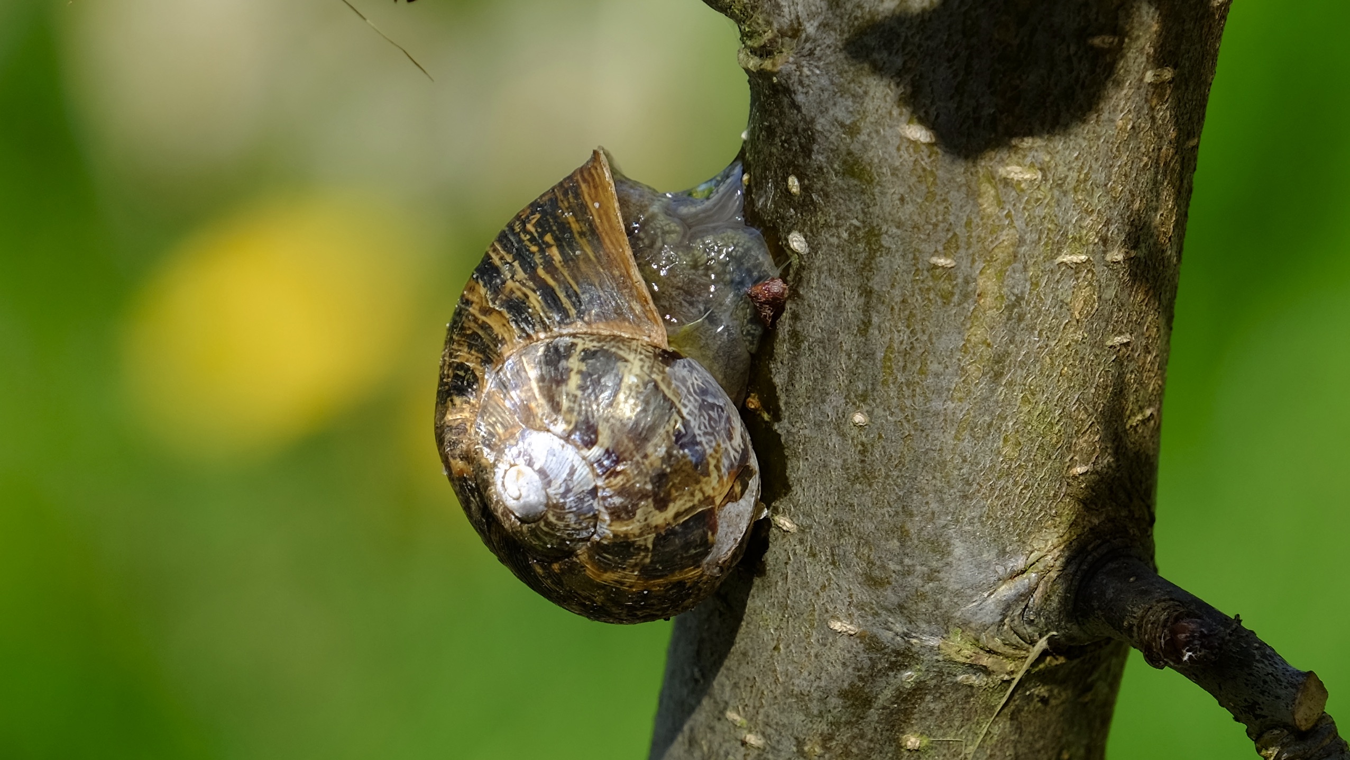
Q1. Camera distance of the snail shell at pixel <602, 402>? Reply in plain English.
A1. 7.6 cm from the camera.

Q2. In this picture, how far from the camera is the spot at <1160, 627>? Reply in plain English.
A2. Around 6.1 cm.

Q3. I want to know how far the spot at <565, 506> is from the camera. Reply in plain English.
A3. Approximately 7.5 cm.

